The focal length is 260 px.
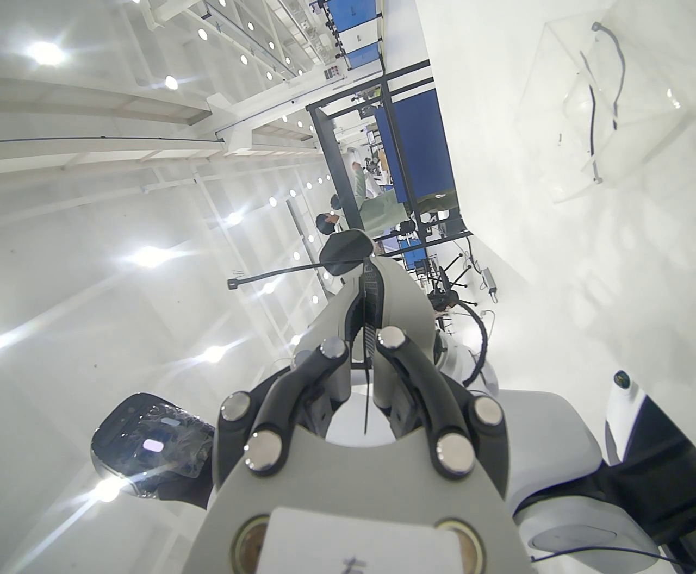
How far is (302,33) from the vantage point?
5.361 metres

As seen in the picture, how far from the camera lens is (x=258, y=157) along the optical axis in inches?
230.31

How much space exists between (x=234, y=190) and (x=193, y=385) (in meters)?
3.460

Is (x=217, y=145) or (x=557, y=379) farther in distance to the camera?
(x=217, y=145)

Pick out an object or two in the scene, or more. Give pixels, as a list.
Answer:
- clear box [598,109]

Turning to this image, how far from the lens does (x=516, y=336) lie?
2.356 metres

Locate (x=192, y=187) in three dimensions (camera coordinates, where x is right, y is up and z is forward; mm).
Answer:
(-2598, 1423, 4042)

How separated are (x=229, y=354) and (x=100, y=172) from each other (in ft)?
9.743

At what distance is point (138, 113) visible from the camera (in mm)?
3305

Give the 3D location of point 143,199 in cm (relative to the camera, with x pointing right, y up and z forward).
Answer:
(-283.4, 103.6, 331.4)

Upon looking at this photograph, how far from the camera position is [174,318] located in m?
3.372

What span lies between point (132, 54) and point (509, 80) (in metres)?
4.681

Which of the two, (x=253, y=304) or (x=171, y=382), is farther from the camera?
(x=253, y=304)

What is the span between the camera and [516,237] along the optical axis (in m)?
0.390

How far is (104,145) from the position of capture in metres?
2.680

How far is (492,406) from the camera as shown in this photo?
7.0cm

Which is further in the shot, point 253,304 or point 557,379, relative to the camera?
point 253,304

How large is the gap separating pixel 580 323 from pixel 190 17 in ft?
18.989
